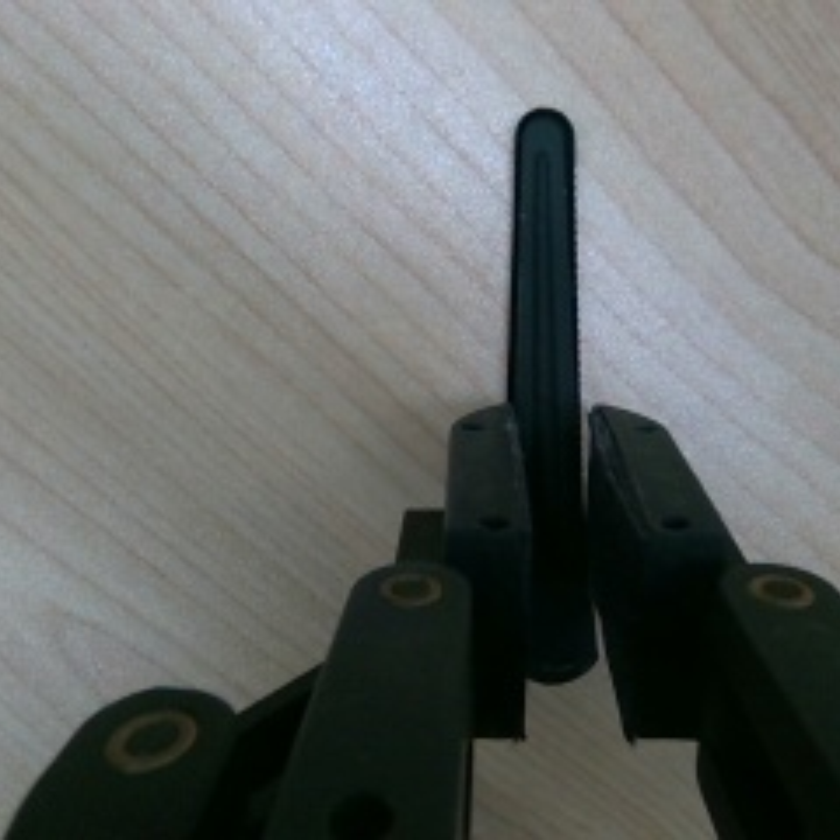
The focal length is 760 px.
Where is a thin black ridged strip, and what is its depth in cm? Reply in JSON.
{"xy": [547, 316], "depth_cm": 10.7}
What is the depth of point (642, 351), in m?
0.113
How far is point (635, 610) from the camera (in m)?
0.075
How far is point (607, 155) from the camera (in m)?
0.109
